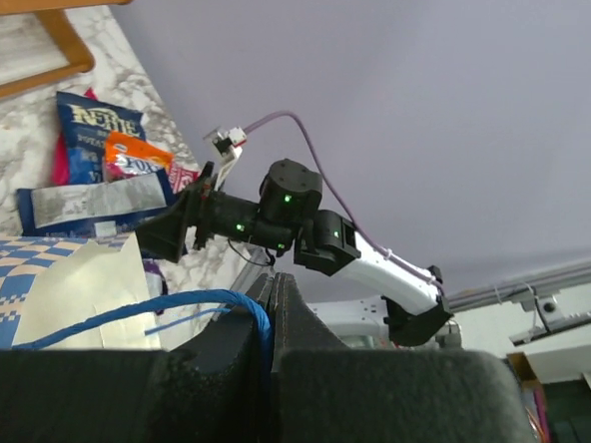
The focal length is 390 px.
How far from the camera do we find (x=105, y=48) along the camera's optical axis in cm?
75.5

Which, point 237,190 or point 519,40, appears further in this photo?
point 237,190

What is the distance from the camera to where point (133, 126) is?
67.2 centimetres

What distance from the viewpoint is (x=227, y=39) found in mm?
820

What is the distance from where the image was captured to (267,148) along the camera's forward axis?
898 millimetres

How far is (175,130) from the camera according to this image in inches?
34.39

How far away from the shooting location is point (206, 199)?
0.479 meters

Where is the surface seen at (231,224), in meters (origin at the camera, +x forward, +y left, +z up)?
(0.502, 0.083, -0.005)

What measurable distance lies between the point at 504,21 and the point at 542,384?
297.0cm

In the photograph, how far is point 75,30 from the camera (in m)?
0.638

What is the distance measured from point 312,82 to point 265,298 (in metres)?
0.767

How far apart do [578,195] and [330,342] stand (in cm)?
90.5

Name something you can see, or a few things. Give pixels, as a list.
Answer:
- cord [151, 308]

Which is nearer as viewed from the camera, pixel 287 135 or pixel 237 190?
pixel 287 135

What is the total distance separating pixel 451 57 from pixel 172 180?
1.839 feet

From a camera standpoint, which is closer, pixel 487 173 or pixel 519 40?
pixel 519 40

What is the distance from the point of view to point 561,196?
792 millimetres

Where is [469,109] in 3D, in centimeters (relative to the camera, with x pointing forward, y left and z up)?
(76.0, -33.6, 21.7)
